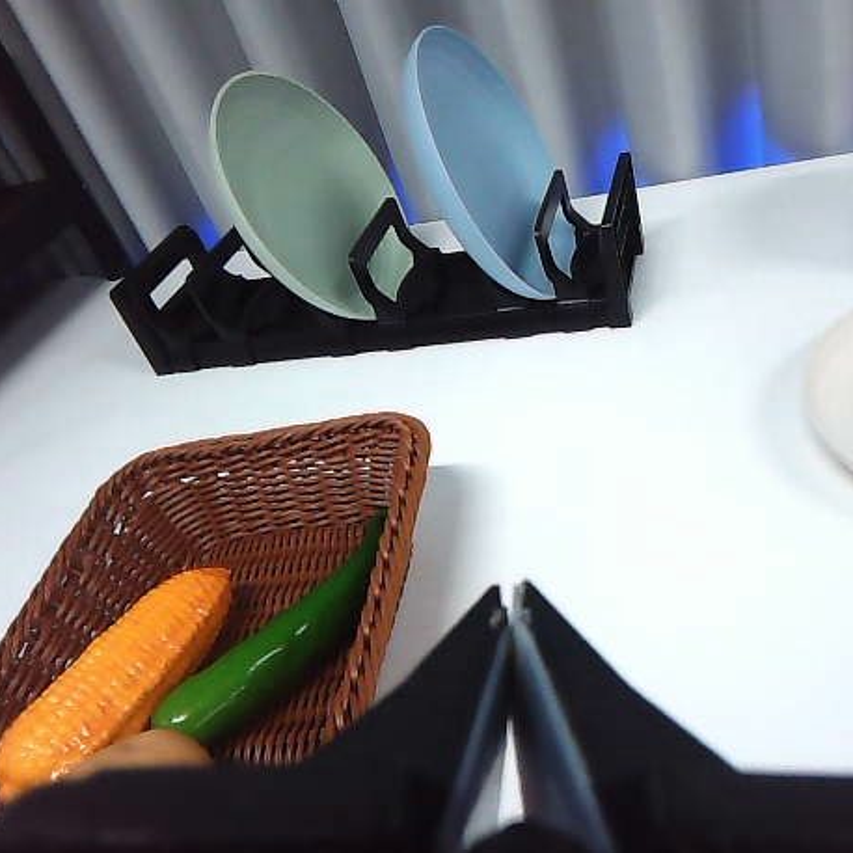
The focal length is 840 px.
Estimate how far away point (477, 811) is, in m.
0.096
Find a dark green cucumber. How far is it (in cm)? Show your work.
Position in the image: (276, 652)
Edges: (270, 620), (313, 669)
Apparent span = sqrt((313 - 270)**2 + (669 - 620)**2) = 65 px
True span ~ 3.0 cm
Depth = focal length * true span / apparent span = 840 * 3.0 / 65 = 38.8 cm
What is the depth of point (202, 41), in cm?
76.3
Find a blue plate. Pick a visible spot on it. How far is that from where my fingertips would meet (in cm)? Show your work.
Where the fingertips would meet: pixel (518, 646), depth ~ 12.3 cm
Blue plate: pixel (470, 157), depth ~ 60.2 cm
Forward = object depth - fingertip depth = 60.2 - 12.3 = 47.9 cm
Right of the fingertips ~ -3.1 cm
Down from the fingertips ~ -23.6 cm
Distance = sqrt(forward**2 + right**2 + down**2) = sqrt(47.9**2 + (-3.1)**2 + (-23.6)**2) = 53.5 cm
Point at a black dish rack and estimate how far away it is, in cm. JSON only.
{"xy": [375, 297], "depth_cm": 63.2}
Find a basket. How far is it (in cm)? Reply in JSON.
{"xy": [257, 492], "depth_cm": 48.9}
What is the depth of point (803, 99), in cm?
71.2
